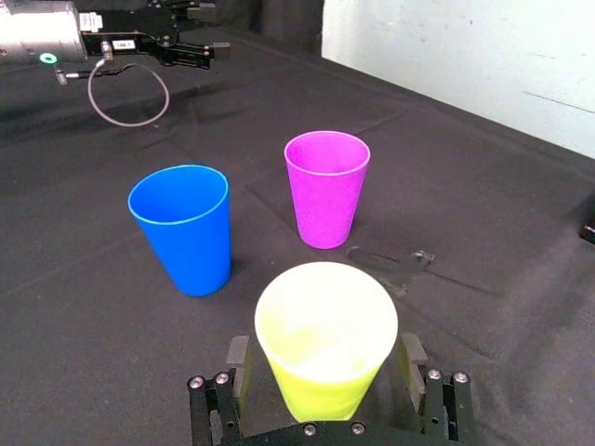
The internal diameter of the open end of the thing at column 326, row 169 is 6cm.
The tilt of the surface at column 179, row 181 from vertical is 11 deg.
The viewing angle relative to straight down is 49 deg.
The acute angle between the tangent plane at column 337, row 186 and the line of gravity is 7 deg.
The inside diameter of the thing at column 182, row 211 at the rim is 6cm.
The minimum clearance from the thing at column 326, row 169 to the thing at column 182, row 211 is 4cm.
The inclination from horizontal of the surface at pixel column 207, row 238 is 83 deg.
